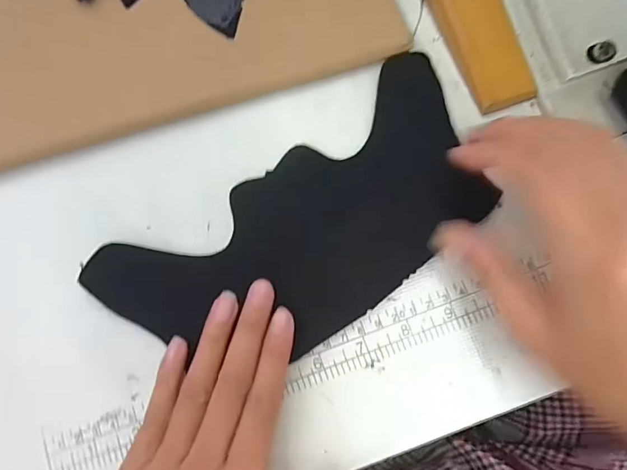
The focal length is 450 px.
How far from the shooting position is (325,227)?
0.257 meters

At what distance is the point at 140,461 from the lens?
0.682 feet

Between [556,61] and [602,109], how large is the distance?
0.037m

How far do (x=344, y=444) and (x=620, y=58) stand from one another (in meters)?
0.259

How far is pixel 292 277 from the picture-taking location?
250mm

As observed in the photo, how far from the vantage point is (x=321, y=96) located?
26.9 cm

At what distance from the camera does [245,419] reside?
0.215 m

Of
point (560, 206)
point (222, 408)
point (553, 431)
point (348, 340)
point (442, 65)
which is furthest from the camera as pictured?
point (553, 431)

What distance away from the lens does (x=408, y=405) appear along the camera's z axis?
0.234 m

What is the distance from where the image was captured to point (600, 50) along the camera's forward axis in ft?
0.832

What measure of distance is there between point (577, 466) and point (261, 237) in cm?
29.5

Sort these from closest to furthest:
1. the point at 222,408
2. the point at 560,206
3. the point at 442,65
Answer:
the point at 560,206 < the point at 222,408 < the point at 442,65

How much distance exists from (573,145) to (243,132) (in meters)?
0.166

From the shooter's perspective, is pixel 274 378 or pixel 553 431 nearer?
pixel 274 378

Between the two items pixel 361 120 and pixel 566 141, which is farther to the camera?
pixel 361 120

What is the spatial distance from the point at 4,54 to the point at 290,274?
0.220 meters

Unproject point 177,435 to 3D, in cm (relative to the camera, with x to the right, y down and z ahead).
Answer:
(-6.5, 9.6, 21.3)

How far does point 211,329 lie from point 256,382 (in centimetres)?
3.5

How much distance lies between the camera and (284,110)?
0.264m

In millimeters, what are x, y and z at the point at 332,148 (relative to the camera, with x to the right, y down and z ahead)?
(10, -50, 259)

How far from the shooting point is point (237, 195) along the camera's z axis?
253 mm

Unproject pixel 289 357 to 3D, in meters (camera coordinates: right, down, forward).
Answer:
(-0.013, 0.063, 0.229)

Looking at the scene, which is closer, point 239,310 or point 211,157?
point 239,310
